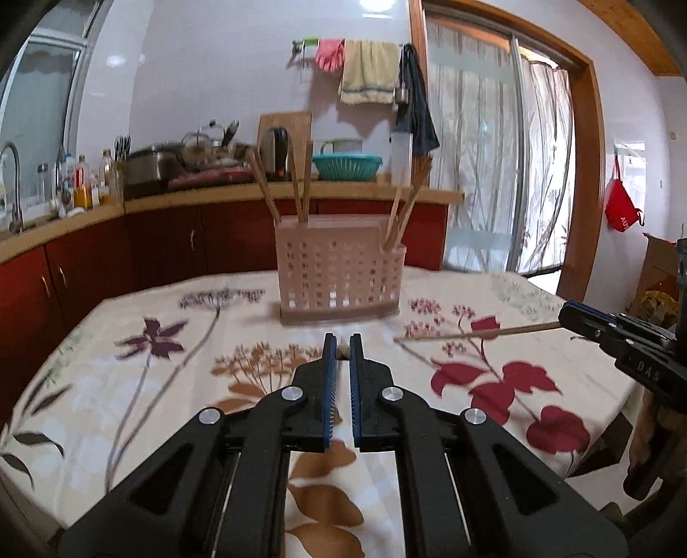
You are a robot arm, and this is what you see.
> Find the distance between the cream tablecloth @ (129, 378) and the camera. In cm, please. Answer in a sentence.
The camera sees the cream tablecloth @ (129, 378) at a depth of 22.2 cm.
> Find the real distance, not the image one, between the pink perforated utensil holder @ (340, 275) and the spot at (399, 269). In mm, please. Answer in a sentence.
Measured in 3D, the distance from the pink perforated utensil holder @ (340, 275) to the spot at (399, 269) is 88 mm.
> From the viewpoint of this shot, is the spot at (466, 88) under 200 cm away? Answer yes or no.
Yes.
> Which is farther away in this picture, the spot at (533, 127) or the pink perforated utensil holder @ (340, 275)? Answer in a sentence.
Given the spot at (533, 127) and the pink perforated utensil holder @ (340, 275), the farther one from the lens is the spot at (533, 127).
